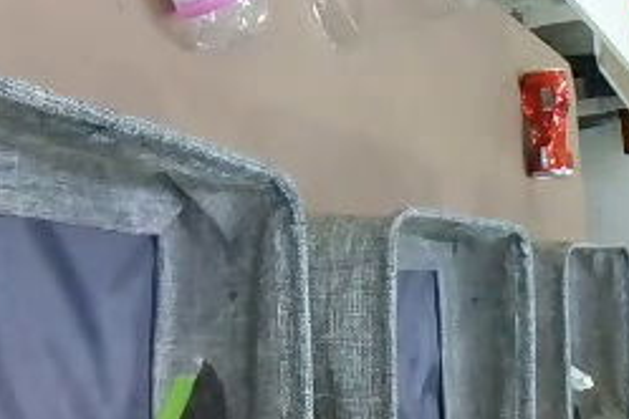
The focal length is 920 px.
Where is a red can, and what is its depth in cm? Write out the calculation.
Position in the image: (544, 119)
Edge pixels: (544, 72), (554, 175)
Size in the image = sqrt((554 - 544)^2 + (175 - 72)^2) = 103 px
Physical size ≈ 12.2 cm
Distance = focal length * physical size / size in the image = 920 * 12.2 / 103 = 109.0 cm
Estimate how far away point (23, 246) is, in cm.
39.3
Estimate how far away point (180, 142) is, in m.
0.399
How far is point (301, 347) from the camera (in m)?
0.477
